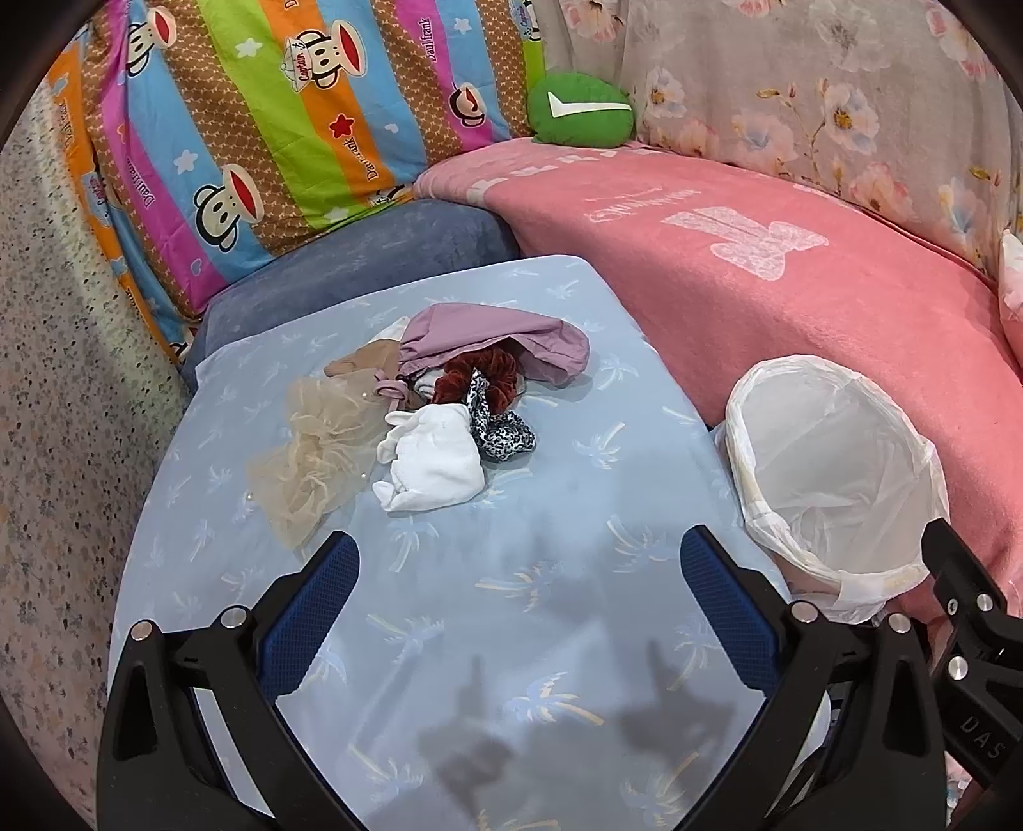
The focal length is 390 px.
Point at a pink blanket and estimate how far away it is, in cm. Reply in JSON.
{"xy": [733, 266], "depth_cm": 41.4}
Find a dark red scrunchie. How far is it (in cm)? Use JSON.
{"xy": [495, 362], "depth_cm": 32.6}
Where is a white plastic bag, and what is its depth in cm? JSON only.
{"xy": [839, 486], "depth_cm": 35.7}
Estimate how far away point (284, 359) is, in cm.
48.7
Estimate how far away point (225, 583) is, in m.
0.26
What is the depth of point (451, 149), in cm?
96.5
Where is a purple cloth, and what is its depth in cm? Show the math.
Position in the image: (445, 330)
Endpoints: (403, 338), (589, 348)
Size in pixels = sqrt((589 - 403)^2 + (348 - 338)^2) = 186 px
Real size ≈ 16.8 cm
Depth = focal length * real size / size in pixels = 390 * 16.8 / 186 = 35.2 cm
